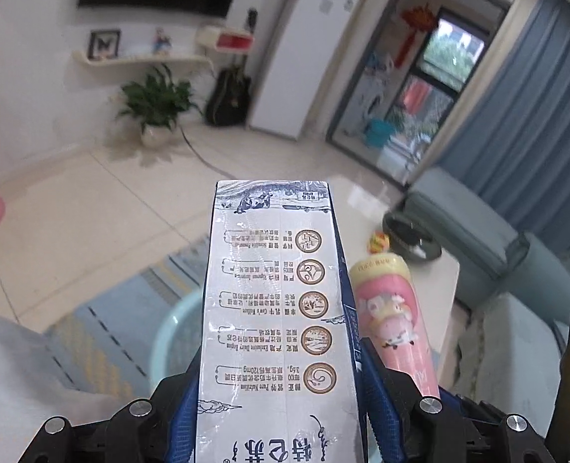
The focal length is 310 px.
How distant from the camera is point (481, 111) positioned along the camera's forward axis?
6.205ft

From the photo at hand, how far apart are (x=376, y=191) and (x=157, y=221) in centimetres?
179.0

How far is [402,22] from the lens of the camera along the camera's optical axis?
299.1 centimetres

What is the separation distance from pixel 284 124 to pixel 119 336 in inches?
90.10

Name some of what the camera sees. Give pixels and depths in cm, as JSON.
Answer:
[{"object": "blue sofa", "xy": [486, 235], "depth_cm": 144.7}, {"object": "plant", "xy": [157, 101], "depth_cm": 152.1}, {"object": "pink bottle", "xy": [391, 320], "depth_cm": 19.8}, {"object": "basket", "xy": [174, 325], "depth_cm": 27.6}]

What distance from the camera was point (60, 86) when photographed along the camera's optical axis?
1136 mm

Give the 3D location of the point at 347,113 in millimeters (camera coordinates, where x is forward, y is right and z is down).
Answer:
(3051, 652, -1264)

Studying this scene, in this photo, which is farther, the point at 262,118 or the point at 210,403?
the point at 262,118

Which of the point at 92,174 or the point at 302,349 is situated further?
the point at 92,174

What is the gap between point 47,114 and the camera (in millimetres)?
1161

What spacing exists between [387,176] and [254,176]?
1.481m

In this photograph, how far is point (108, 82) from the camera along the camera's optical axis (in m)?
1.389

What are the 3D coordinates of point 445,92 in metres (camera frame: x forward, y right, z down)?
(3.167, 1.967, -1.801)

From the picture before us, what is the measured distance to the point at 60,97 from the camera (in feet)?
3.856

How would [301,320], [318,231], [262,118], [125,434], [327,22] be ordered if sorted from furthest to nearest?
[262,118] → [327,22] → [318,231] → [301,320] → [125,434]

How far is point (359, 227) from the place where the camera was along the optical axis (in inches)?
41.37

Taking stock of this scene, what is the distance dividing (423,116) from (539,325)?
313.9cm

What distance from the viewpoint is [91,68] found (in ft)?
4.053
